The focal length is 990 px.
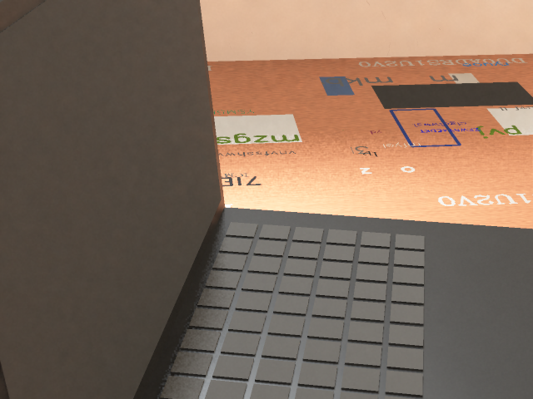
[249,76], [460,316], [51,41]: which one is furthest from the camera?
[249,76]

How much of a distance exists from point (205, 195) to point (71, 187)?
20.0cm

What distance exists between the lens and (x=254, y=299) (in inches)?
19.49

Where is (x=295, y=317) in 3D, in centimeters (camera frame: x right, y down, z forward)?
(1.4, 5.8, 48.0)

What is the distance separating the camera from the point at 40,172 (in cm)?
32.0

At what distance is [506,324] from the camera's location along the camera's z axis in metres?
0.48

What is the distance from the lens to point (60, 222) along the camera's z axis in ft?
1.10

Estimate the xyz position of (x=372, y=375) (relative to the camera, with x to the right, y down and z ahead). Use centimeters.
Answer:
(4.7, 7.8, 43.8)

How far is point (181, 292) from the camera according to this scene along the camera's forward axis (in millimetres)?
491

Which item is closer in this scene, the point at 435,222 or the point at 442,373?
the point at 442,373

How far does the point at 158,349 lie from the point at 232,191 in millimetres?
206

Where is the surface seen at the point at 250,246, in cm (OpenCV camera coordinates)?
(-0.9, 2.6, 54.6)

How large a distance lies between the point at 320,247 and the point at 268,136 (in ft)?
0.64

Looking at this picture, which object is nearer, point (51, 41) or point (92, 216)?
point (51, 41)

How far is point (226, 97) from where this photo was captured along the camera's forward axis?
0.80m

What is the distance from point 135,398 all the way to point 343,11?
1.783 feet

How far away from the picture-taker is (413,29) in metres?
0.89

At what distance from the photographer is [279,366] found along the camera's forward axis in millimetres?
443

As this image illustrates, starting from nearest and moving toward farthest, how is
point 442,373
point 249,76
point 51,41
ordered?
point 51,41
point 442,373
point 249,76

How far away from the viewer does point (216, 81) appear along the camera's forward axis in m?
0.84

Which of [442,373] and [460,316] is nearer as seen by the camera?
[442,373]

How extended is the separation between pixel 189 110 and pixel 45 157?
194mm

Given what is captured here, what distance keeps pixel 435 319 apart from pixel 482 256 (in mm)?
73
